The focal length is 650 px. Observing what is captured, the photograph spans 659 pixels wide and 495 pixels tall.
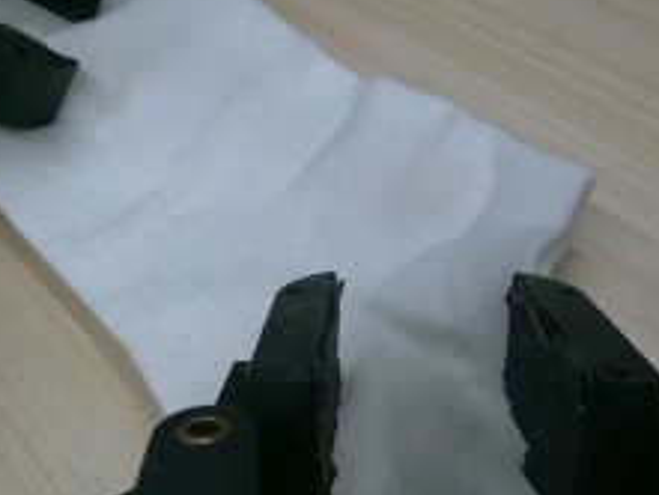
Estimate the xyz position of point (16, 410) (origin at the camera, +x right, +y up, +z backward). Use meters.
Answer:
(-0.064, -0.034, -0.135)

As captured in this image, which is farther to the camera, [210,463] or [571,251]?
[571,251]

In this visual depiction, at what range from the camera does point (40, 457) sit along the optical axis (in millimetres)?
128

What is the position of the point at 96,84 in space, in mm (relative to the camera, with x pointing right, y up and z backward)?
(-59, 42, -173)

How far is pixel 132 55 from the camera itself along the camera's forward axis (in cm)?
17.5

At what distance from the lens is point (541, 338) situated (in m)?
0.08

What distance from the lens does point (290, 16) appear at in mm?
183

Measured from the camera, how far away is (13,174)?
0.543 ft

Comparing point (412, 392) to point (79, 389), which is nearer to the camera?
point (412, 392)

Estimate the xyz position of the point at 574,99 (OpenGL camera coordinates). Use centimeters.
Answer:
(5.7, 3.4, -15.1)

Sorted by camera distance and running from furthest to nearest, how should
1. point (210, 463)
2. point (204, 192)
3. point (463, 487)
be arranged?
point (204, 192) > point (463, 487) > point (210, 463)

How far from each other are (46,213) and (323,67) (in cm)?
7.5

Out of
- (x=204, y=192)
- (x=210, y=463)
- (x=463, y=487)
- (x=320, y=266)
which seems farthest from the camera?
(x=204, y=192)

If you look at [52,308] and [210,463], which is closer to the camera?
[210,463]

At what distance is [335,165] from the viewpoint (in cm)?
13.5

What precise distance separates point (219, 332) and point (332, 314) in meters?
0.04

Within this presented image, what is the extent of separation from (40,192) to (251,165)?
2.16 inches

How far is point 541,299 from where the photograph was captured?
0.09 meters

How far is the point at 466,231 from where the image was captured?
0.366 ft

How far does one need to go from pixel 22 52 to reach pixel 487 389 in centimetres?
12.5

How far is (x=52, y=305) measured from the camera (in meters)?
0.15

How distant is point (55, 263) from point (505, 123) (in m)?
0.11

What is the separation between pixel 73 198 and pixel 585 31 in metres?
0.13
